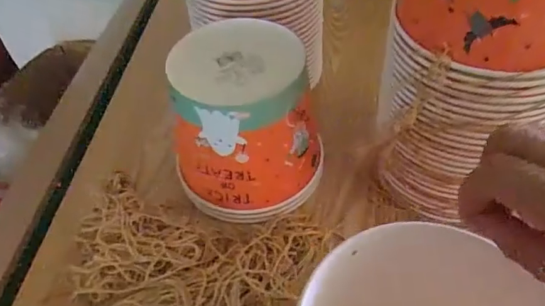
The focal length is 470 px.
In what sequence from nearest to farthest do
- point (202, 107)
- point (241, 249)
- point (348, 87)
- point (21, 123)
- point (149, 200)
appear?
point (202, 107), point (241, 249), point (149, 200), point (348, 87), point (21, 123)

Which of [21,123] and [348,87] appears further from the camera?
[21,123]

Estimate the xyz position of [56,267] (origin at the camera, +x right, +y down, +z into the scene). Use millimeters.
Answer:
(-214, 113, 467)

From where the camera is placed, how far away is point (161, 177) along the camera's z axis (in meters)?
0.54

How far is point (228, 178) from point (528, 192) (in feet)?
0.94

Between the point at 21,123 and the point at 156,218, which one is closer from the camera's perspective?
the point at 156,218

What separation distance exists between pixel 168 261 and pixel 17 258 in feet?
0.58

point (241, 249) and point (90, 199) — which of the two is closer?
point (241, 249)

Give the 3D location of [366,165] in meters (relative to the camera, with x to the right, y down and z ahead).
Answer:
(0.103, 0.013, 0.518)

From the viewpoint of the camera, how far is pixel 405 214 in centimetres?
48.6

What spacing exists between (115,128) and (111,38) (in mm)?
211

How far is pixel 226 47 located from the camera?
458 mm

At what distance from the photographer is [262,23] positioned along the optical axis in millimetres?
475

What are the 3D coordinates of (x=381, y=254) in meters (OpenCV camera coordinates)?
(0.079, 0.073, 0.342)

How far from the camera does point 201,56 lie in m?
0.45

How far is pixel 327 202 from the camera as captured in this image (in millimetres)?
504

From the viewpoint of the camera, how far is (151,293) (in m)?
0.41

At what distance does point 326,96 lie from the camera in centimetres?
62.4

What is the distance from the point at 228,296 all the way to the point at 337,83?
1.085 ft

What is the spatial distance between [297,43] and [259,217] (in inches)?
6.84

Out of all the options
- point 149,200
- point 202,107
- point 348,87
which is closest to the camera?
point 202,107

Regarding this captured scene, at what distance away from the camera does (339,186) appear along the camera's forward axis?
0.51 metres

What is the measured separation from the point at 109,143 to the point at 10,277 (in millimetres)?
181
